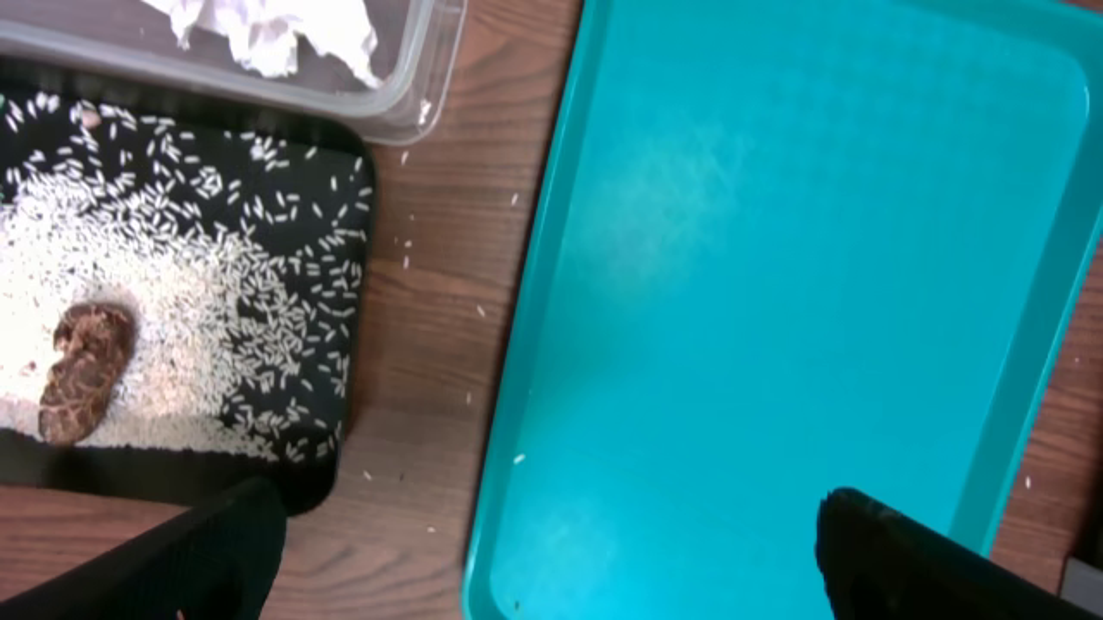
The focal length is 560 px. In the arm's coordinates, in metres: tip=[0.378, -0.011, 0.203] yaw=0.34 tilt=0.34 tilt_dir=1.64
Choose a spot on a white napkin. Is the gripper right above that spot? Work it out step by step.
White napkin: at (269, 49)
Going straight down, the gripper lands at: (514, 327)
Gap right in the picture: about -0.109 m
Gap up in the picture: about 0.127 m
Picture right, in the arm's axes = (cos(yaw), sin(yaw)) = (cos(0.34), sin(0.34)) = (0.943, 0.333)
Picture up, in the arm's axes = (-sin(yaw), cos(yaw)) = (-0.333, 0.943)
Move = gap right * picture right + gap up * picture up = -0.109 * (0.943, 0.333) + 0.127 * (-0.333, 0.943) = (-0.145, 0.083) m
Target = tip + move = (0.378, -0.011) + (-0.145, 0.083) = (0.233, 0.072) m
Length of the move = sqrt((-0.145)^2 + 0.083^2) = 0.167 m
Lined up (within 0.02 m)? 0.167 >= 0.02, so no
